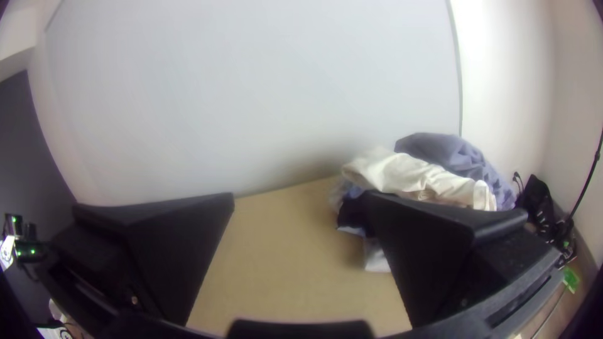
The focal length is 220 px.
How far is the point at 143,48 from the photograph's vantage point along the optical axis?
530 mm

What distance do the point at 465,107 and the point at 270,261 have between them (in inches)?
32.25

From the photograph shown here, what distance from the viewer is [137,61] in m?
0.55

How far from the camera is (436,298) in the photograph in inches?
1.82

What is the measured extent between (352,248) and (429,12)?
70.1 cm

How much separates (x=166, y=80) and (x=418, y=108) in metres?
0.85

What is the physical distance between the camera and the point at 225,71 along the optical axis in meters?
0.59

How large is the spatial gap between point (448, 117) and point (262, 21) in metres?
0.71

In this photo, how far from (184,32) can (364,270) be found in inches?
30.11

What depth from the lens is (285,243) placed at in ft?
1.45

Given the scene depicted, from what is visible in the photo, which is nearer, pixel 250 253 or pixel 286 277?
pixel 286 277

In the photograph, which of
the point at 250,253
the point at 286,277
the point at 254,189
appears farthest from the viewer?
the point at 254,189

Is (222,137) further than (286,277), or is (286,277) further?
(222,137)

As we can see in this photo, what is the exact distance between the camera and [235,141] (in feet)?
2.29

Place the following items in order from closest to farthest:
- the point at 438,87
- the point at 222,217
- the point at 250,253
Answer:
1. the point at 222,217
2. the point at 250,253
3. the point at 438,87

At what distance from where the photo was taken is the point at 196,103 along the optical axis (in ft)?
2.08

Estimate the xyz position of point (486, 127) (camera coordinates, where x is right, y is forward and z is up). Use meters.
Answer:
(0.782, 0.663, 0.072)

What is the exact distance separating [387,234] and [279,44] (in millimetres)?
585

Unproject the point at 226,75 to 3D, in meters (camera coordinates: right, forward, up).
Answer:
(-0.226, 0.596, 0.207)

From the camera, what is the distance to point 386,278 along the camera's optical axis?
29.8 centimetres

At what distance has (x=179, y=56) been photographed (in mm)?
556

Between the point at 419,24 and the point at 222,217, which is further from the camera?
the point at 419,24

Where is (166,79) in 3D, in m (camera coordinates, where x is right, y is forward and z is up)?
(-0.448, 0.587, 0.213)
